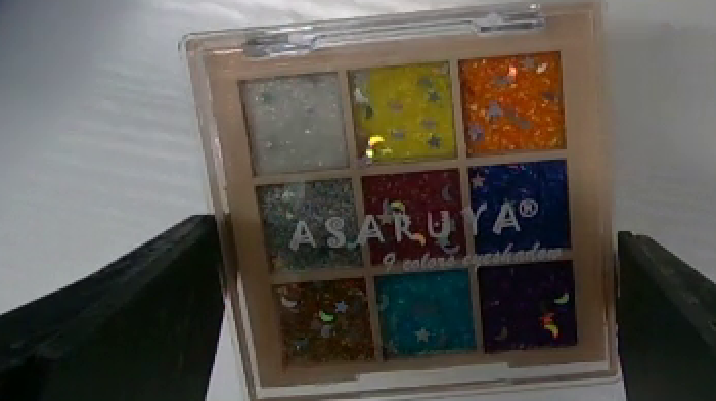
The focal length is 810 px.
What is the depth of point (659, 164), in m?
0.211
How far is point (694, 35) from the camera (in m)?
0.206
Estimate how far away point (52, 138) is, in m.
0.222
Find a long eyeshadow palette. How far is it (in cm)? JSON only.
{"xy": [408, 164], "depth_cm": 13.8}
